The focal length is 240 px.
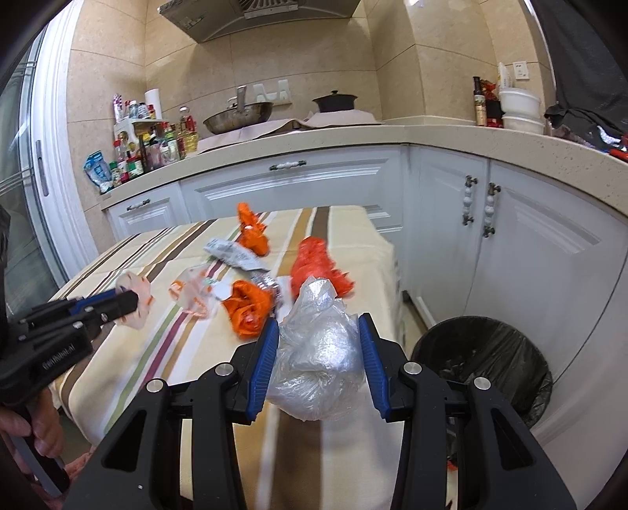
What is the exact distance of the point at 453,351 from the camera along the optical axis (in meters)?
0.43

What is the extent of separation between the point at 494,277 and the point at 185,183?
94.9 centimetres

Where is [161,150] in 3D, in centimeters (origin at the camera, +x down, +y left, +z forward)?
(-46.0, 63.6, 74.9)

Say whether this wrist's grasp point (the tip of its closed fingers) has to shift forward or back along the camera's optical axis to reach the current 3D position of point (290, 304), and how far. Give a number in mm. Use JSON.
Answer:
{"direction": "forward", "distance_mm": 98}

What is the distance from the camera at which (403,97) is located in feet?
2.73

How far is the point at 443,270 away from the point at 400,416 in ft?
2.33

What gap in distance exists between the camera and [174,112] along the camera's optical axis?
1.00 metres

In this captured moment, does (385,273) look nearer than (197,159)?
Yes

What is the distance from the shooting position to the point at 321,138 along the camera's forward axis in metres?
0.68

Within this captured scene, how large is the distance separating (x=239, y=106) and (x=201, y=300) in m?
0.78

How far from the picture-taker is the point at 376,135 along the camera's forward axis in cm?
68.2

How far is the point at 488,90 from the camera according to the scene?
563 mm

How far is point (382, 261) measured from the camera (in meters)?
0.30

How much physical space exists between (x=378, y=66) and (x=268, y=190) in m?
0.97

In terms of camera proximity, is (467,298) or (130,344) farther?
(467,298)

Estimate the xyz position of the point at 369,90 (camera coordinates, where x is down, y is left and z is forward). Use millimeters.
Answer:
(-958, -291, 1060)

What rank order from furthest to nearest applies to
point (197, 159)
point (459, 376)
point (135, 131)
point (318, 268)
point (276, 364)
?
point (135, 131) > point (197, 159) > point (459, 376) > point (318, 268) > point (276, 364)

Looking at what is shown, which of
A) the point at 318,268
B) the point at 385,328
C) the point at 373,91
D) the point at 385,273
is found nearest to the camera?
the point at 385,328

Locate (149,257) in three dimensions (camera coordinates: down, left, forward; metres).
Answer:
(-0.014, 0.360, 0.425)

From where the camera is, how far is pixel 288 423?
134 mm

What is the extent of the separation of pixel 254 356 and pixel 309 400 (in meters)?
0.03

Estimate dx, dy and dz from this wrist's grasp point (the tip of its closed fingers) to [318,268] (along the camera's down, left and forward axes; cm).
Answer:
(-3.3, 0.0, 9.1)

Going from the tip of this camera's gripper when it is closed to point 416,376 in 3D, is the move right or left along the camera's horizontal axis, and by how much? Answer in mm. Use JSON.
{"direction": "right", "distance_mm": 33}

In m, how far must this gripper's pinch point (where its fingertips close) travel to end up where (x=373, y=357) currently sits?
0.05

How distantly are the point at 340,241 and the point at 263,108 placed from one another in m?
0.80

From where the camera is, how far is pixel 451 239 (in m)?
0.59

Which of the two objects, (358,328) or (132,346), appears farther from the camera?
(132,346)
